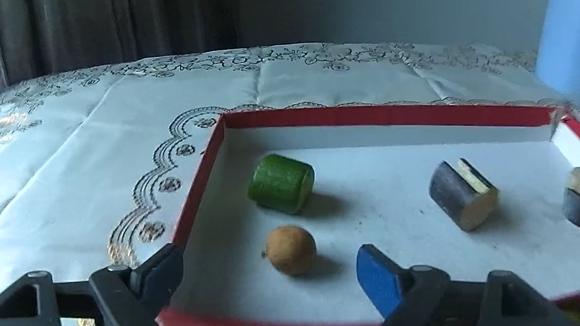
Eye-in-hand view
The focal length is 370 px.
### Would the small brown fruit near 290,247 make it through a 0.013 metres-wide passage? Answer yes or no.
no

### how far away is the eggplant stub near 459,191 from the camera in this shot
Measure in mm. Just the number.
195

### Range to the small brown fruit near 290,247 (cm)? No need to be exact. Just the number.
18

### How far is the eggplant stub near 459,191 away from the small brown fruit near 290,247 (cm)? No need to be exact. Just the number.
10

